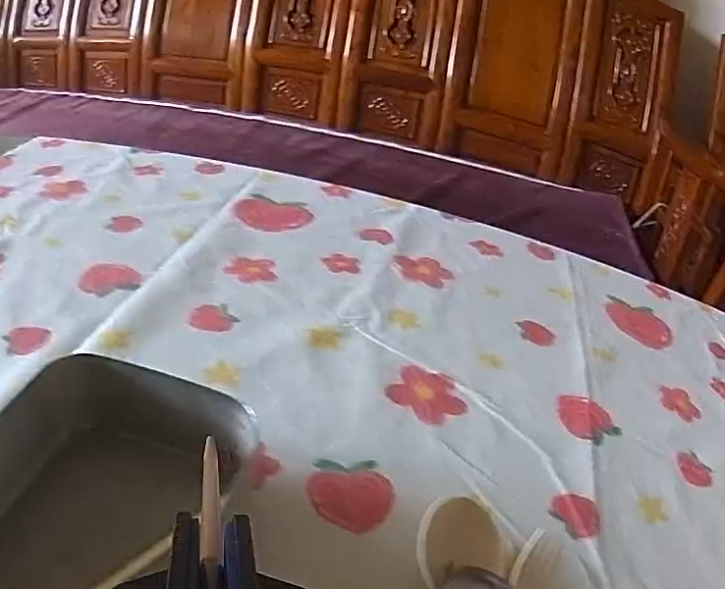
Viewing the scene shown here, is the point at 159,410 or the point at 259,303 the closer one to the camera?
the point at 159,410

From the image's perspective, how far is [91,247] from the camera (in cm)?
49.8

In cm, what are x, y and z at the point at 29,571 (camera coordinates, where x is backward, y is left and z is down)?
(-23.4, 15.4, 13.1)

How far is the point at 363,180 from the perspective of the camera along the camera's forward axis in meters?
1.038

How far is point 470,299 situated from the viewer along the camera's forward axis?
1.732 feet

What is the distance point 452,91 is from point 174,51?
25.45 inches

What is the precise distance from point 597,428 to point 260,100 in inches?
44.27

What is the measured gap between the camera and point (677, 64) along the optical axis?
111.7cm

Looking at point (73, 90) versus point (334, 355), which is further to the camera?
point (73, 90)

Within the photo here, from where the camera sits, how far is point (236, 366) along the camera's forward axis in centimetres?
39.5

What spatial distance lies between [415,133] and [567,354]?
88.4 cm

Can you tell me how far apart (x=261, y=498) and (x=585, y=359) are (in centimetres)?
30.8

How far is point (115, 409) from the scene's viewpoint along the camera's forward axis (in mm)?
312

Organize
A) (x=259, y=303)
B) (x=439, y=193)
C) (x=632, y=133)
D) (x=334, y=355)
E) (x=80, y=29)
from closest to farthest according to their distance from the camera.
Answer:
(x=334, y=355), (x=259, y=303), (x=439, y=193), (x=632, y=133), (x=80, y=29)

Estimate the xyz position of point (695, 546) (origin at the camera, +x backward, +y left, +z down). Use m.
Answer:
(-0.336, -0.233, 0.150)

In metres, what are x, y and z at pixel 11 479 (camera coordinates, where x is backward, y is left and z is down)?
(-0.263, 0.179, 0.094)

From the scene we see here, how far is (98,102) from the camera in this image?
1276mm

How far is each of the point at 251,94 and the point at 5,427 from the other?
3.903 ft

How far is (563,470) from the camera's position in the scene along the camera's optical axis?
37.2 centimetres

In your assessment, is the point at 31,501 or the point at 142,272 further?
the point at 142,272

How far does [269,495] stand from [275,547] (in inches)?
1.38

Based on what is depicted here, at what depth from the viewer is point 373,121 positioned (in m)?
1.290

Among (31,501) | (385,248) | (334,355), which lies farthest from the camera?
(385,248)
